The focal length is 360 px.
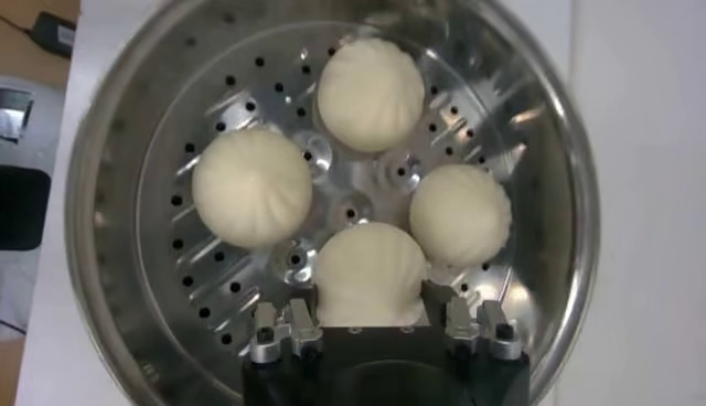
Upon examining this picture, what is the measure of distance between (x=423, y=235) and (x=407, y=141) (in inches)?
3.04

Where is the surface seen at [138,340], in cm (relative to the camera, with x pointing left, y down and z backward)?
(11.2, 6.7, -18.5)

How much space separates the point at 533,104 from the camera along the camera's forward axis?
0.852ft

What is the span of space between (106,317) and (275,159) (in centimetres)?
11.3

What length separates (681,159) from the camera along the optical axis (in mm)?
533

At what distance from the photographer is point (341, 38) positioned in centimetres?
27.2

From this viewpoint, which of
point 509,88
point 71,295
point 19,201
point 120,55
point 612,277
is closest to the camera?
point 120,55

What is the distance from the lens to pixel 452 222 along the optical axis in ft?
0.765

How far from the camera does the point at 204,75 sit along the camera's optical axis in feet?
0.803

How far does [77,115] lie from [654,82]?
29.18 inches

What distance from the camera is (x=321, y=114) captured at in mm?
247

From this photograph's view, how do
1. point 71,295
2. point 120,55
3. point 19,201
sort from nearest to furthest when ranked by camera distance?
1. point 120,55
2. point 71,295
3. point 19,201

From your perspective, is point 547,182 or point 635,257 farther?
point 635,257

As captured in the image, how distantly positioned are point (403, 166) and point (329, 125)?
6.7 cm

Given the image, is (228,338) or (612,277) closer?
(228,338)

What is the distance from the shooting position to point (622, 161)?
0.508 m

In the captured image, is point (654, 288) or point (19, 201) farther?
point (19, 201)

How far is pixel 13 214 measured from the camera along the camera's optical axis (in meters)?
0.716

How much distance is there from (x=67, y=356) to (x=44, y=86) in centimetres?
76.0

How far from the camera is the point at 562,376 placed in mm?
465

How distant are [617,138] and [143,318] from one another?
598mm

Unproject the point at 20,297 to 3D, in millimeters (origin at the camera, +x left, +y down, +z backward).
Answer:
(687, 179, -738)

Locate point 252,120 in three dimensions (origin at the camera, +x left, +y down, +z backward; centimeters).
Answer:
(7.2, -6.2, -25.3)
